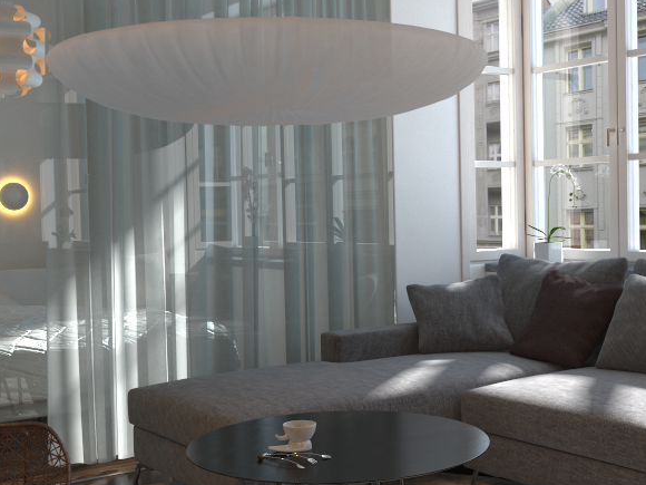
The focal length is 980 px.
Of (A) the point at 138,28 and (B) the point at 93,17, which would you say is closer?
(A) the point at 138,28

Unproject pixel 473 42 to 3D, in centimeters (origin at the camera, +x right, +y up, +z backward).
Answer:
(47, 62, -304)

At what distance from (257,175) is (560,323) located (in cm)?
157

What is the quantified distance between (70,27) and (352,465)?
8.25 feet

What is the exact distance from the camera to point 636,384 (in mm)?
3652

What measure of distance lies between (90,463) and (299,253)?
1.36 meters

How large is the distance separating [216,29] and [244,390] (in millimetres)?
1615

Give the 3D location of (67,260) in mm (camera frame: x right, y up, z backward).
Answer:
(-1068, -75, -4214)

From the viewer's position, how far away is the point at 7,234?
408 cm

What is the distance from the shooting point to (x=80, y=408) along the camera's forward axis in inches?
167

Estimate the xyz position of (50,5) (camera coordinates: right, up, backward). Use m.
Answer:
(-1.12, 0.98, -4.16)

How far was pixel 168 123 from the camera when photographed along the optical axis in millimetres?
4452

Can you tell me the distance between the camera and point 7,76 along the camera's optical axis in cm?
407

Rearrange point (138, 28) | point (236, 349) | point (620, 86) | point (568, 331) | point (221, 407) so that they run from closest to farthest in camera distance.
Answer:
point (138, 28)
point (221, 407)
point (568, 331)
point (236, 349)
point (620, 86)

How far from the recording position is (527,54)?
18.3 feet

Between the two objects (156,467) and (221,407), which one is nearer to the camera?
(221,407)

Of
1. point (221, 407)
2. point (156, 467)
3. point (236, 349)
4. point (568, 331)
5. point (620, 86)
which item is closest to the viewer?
point (221, 407)

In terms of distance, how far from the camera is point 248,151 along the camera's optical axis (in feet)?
15.3

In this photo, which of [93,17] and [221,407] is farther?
[93,17]

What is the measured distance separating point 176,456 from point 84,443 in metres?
0.66

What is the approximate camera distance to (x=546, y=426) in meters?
3.46

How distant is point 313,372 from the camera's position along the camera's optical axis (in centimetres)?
415

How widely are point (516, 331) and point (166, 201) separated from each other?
175 centimetres
